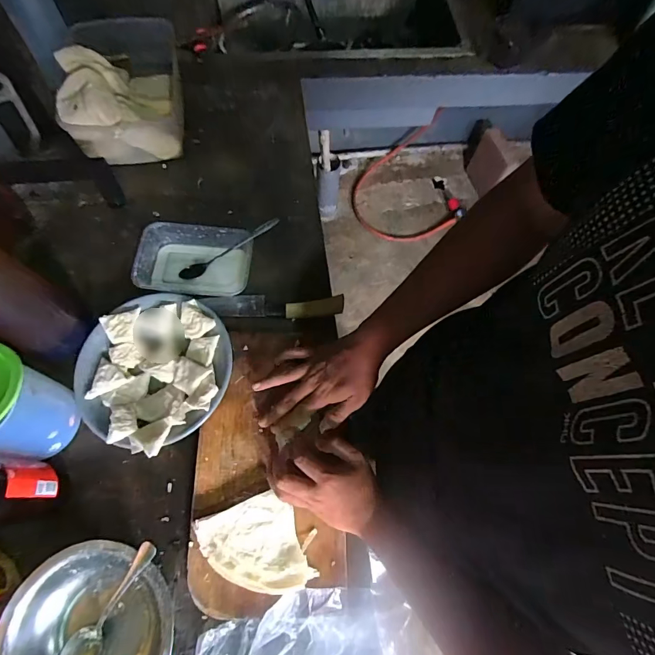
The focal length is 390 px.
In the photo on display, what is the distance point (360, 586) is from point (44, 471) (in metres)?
0.404

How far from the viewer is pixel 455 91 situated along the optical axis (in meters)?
0.932

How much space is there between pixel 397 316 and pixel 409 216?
1337 millimetres

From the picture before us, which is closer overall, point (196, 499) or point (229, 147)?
point (196, 499)

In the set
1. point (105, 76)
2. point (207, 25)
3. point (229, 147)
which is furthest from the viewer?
point (207, 25)

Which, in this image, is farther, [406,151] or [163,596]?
[406,151]

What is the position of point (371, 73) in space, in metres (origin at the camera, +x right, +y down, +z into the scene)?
(0.093, -0.541, 0.862)

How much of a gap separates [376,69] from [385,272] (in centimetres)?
84.6

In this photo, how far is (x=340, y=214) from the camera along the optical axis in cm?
171.4

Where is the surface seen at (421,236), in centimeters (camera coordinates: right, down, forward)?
(40.1, -38.4, 169.3)

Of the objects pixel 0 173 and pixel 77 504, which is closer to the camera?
pixel 77 504

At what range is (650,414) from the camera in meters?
0.170

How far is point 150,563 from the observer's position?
16.45 inches

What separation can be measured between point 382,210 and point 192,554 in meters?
1.561

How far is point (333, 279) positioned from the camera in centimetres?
161.1

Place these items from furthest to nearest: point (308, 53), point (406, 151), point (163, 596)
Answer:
1. point (406, 151)
2. point (308, 53)
3. point (163, 596)

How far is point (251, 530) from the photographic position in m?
0.458

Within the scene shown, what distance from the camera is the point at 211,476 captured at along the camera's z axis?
48.8cm

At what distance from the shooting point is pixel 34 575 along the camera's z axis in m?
0.415

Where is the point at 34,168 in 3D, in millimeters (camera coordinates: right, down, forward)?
(-445, -240, 594)

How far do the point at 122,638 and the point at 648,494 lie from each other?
1.801 ft

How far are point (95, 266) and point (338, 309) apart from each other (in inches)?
15.65

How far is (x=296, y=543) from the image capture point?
0.458m
